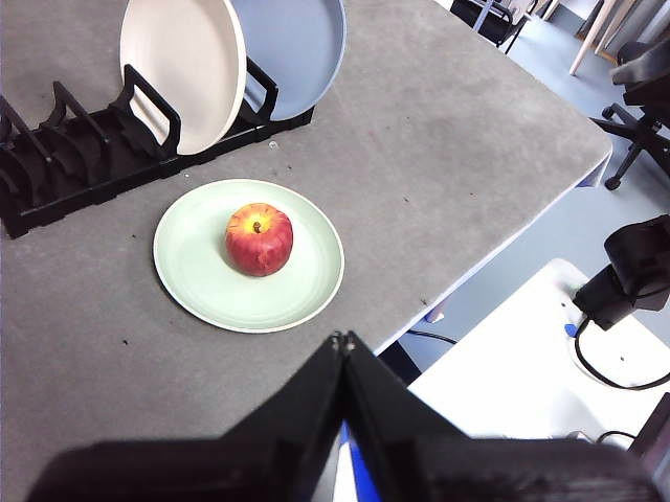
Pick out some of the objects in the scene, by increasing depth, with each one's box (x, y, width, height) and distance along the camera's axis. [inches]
1. red apple: [226, 203, 67, 73], 19.3 in
2. light green plate: [154, 179, 189, 154], 19.8 in
3. black dish rack: [0, 58, 314, 180], 20.3 in
4. white plate: [120, 0, 126, 155], 21.2 in

